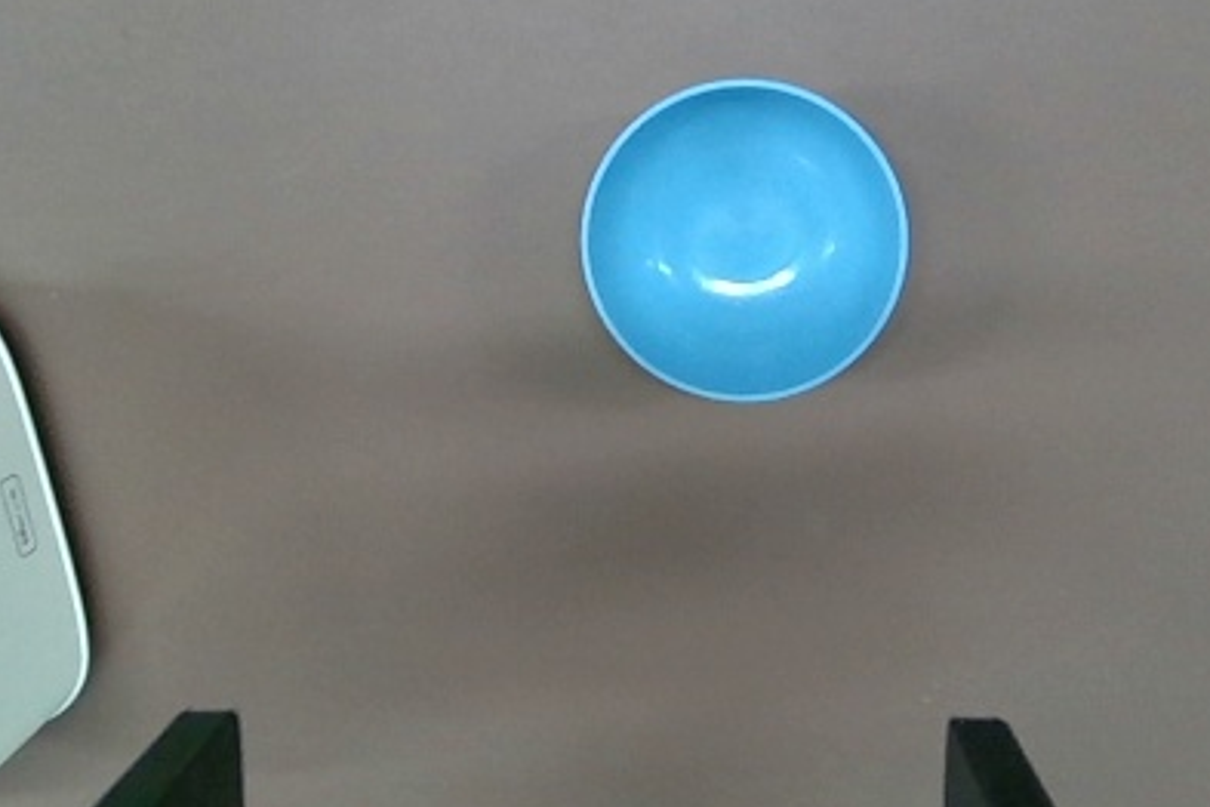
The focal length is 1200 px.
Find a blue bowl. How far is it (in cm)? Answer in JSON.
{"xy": [743, 210], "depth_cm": 52.7}
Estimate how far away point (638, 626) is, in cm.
58.6
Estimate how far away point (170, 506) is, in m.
0.583
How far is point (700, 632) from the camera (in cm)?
58.5
